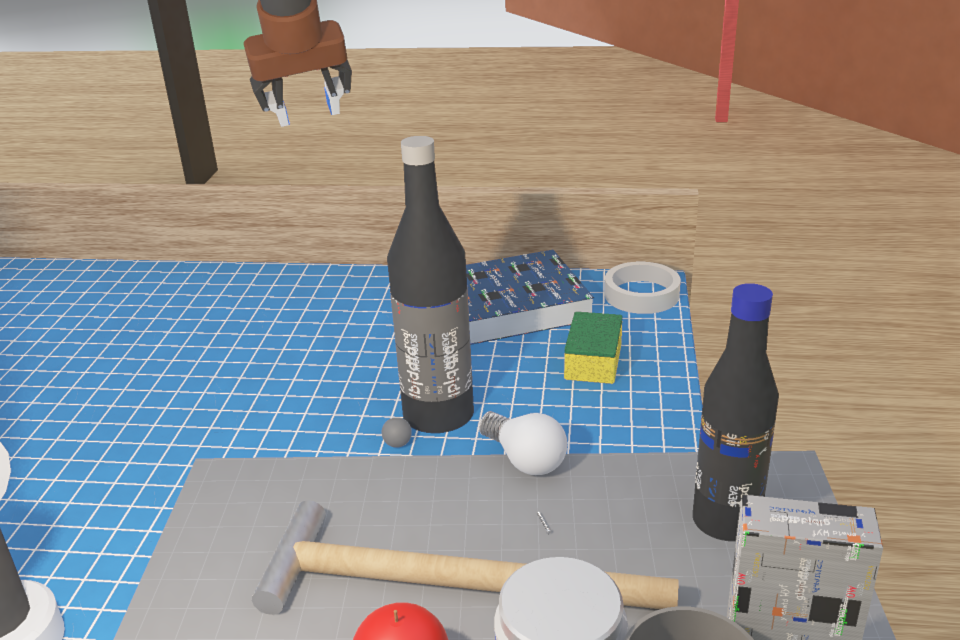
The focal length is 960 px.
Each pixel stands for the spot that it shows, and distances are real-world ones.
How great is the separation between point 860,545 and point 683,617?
123 millimetres

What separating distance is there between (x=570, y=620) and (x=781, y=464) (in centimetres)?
39.3

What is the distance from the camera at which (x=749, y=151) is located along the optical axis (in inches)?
143.93

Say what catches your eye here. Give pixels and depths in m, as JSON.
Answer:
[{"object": "bulb", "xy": [528, 440], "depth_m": 0.891}, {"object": "bottle", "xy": [429, 302], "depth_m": 0.910}]

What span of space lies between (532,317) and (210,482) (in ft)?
1.374

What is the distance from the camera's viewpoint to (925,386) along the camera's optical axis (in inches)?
90.17

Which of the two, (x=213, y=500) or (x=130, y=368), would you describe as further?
(x=130, y=368)

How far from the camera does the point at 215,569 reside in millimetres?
833

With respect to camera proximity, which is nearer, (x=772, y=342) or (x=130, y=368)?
(x=130, y=368)

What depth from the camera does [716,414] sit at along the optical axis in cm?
78.1

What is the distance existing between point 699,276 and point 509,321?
1787 mm

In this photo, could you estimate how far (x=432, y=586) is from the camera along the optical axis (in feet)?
2.642

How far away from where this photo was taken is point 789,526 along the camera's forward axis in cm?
60.1

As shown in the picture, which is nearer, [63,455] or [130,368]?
[63,455]

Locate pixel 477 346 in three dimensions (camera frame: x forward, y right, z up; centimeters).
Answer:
(113.1, -0.3, -3.1)

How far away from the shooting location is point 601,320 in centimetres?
109.2

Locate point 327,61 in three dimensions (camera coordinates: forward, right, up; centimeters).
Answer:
(99.8, -15.9, 26.9)

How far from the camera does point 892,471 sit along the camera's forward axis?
203.0cm
